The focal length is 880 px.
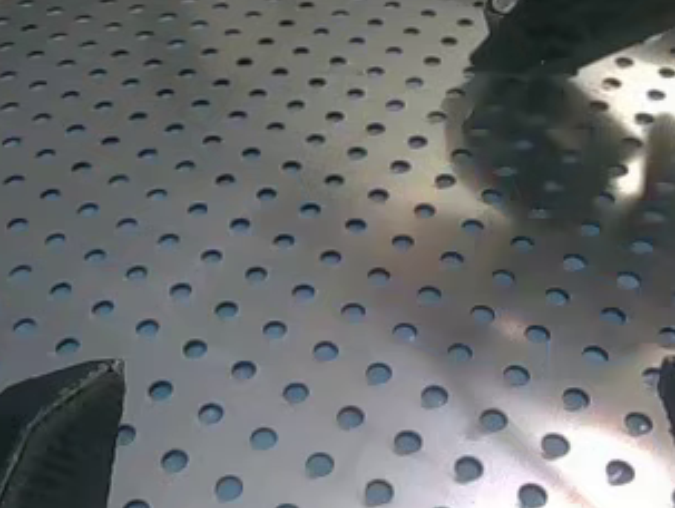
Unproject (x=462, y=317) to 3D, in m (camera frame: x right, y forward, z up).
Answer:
(0.033, 0.234, -0.017)

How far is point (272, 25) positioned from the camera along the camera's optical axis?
1.133 feet

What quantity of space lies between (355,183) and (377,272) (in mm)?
37

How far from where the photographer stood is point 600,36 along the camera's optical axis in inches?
10.94

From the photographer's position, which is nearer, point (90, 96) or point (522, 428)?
point (522, 428)

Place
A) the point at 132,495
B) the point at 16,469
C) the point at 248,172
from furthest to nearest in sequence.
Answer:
1. the point at 248,172
2. the point at 132,495
3. the point at 16,469

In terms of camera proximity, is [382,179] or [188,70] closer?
[382,179]

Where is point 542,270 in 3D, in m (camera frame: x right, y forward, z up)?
(0.056, 0.245, -0.005)

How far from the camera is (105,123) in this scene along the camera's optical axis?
11.88 inches

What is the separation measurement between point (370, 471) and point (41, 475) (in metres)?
0.133

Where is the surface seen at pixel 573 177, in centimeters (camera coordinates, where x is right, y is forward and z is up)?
(7.1, 27.3, 2.3)

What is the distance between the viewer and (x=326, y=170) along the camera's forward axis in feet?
0.918

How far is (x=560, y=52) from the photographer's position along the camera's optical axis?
29.0cm

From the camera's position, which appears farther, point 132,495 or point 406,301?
point 406,301

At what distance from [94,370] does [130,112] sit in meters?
0.224

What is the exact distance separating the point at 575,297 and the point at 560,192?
0.043 metres

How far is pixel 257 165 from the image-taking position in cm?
28.2

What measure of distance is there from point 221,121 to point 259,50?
0.045 m

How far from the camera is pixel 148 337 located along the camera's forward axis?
0.232 m

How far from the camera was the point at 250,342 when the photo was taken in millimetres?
230

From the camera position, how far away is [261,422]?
212mm

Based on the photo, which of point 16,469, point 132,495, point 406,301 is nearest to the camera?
point 16,469

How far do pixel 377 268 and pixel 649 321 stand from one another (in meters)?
0.073
